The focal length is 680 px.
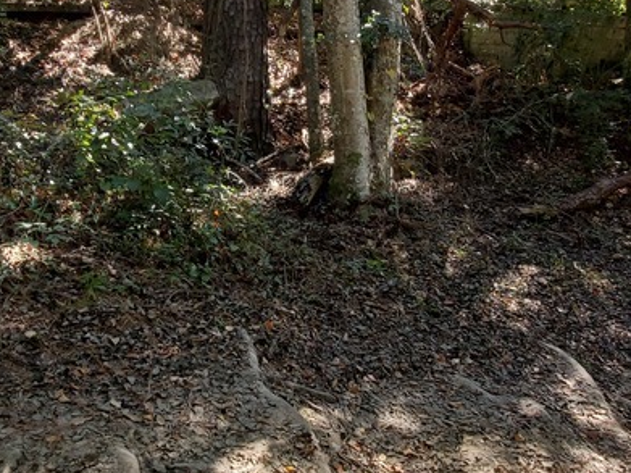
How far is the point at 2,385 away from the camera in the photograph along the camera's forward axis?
3.25 meters

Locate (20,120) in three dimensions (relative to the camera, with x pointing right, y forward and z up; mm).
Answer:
(-2443, 5452, 960)

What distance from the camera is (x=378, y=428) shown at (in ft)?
12.4

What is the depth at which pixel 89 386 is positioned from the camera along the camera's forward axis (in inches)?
134

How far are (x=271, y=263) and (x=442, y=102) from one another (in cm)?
542

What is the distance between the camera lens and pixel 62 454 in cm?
289

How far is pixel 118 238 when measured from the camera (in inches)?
186

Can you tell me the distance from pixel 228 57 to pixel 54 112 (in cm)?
188

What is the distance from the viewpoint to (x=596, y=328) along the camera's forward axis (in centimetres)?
577

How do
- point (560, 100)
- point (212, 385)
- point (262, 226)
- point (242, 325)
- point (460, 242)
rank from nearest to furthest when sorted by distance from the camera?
point (212, 385), point (242, 325), point (262, 226), point (460, 242), point (560, 100)

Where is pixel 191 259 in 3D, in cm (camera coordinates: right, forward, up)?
(-91, 490, -16)

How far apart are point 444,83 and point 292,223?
4973 mm

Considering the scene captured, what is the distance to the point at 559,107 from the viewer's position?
987 centimetres

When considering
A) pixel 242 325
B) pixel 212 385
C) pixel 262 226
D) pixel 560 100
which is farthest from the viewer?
pixel 560 100

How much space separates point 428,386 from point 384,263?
5.62 feet

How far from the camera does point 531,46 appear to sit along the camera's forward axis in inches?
392

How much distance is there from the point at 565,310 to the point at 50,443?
14.7ft

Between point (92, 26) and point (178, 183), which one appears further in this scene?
point (92, 26)

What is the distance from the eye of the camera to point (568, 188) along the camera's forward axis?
8846 millimetres

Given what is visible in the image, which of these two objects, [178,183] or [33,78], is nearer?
[178,183]

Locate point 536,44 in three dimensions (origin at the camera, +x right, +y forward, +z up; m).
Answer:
(3.17, 9.94, 2.80)

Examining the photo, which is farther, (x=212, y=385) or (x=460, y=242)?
(x=460, y=242)

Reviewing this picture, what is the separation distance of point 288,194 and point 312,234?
0.83 metres
